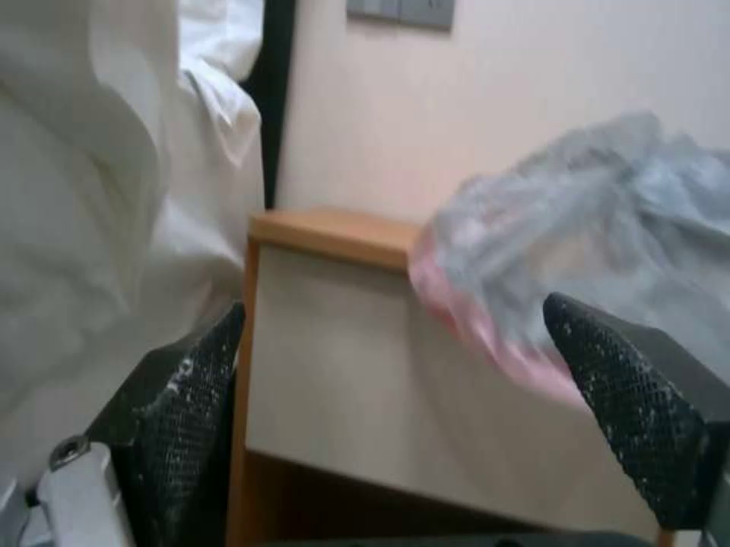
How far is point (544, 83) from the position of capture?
577 mm

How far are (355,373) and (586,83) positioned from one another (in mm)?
519

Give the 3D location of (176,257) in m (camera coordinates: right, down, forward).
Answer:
(-0.161, -0.014, 0.317)

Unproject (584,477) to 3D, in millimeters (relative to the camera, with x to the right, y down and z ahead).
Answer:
(195, 131, 322)

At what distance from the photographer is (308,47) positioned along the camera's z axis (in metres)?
0.610

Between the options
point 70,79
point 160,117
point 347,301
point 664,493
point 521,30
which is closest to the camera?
point 664,493

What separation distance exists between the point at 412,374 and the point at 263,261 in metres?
0.149

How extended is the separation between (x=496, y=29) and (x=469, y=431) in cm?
48.3

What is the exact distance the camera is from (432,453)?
1.087ft

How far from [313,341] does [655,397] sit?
0.271 metres

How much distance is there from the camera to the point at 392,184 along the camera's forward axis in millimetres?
627

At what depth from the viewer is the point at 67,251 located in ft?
0.506

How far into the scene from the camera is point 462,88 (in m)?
0.594

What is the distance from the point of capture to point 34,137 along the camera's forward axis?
0.437 ft

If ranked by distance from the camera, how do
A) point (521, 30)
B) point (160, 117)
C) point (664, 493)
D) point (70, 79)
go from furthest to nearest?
1. point (521, 30)
2. point (160, 117)
3. point (70, 79)
4. point (664, 493)

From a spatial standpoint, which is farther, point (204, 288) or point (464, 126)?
point (464, 126)

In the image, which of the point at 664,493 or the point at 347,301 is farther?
the point at 347,301

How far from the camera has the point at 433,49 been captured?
0.591 metres

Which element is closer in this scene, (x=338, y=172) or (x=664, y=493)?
(x=664, y=493)

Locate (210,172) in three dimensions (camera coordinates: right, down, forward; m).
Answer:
(-0.154, -0.081, 0.372)

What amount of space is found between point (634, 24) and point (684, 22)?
0.212ft

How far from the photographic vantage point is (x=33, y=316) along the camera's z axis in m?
0.150

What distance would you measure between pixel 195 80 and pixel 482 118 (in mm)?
433
